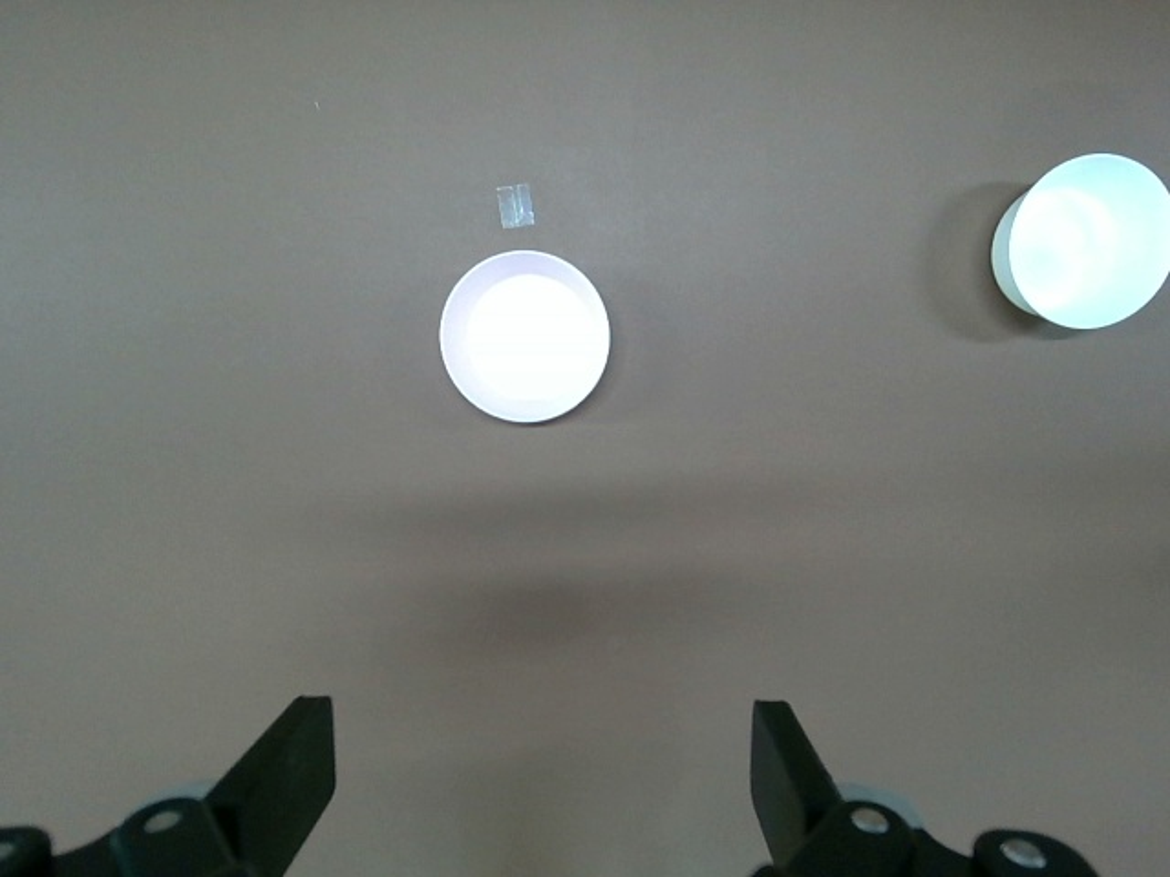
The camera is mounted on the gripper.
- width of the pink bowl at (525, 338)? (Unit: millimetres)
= 125
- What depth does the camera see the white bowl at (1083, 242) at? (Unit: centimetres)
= 51.7
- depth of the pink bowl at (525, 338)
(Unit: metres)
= 0.537
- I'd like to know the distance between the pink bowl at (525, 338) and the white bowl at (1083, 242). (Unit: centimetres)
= 41.8
